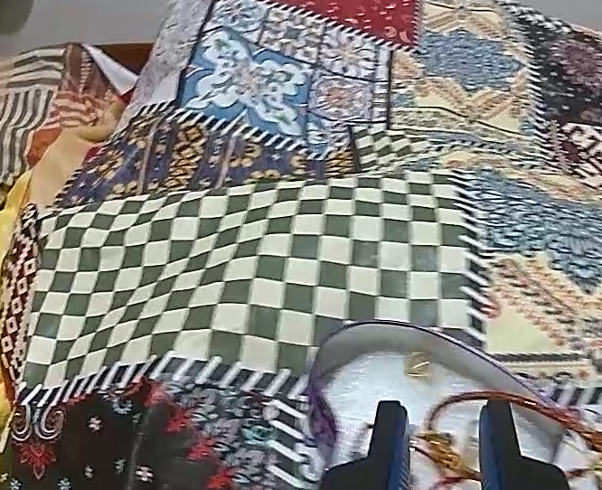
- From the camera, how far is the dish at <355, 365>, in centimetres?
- 21.8 cm
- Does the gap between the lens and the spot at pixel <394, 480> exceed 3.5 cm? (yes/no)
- Yes
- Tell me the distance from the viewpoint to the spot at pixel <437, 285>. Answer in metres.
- 0.258 m
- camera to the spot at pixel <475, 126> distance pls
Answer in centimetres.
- 54.4 cm
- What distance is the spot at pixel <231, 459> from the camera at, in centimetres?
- 20.6 cm
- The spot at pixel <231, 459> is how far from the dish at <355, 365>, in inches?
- 2.5 in
